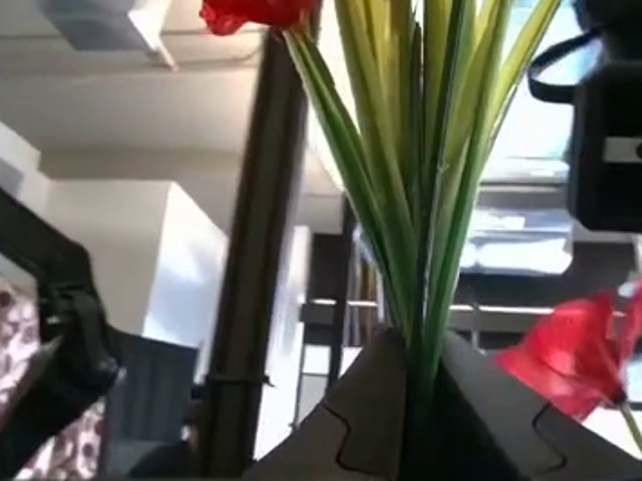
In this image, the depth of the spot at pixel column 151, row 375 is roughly 3.78 meters.
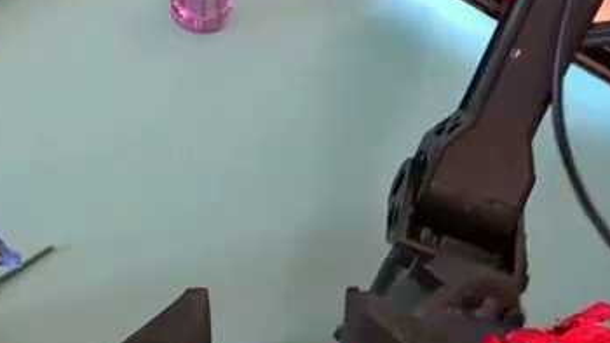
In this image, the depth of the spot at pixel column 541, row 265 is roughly 0.56 meters.
